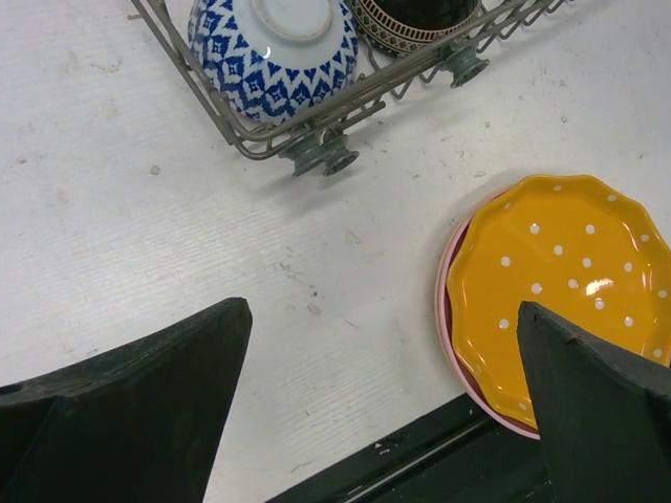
- The blue-white bowl at pixel (272, 46) right of the gripper? Yes or no?
= No.
- how far forward must the claw go to be level with the blue-white bowl at pixel (272, 46)
(Unit: cm) Just the number.
= 19.1
- Distance from the end of the fingers to the dark bowl at pixel (402, 25), please. (Unit: cm) Just the number.
= 25.7
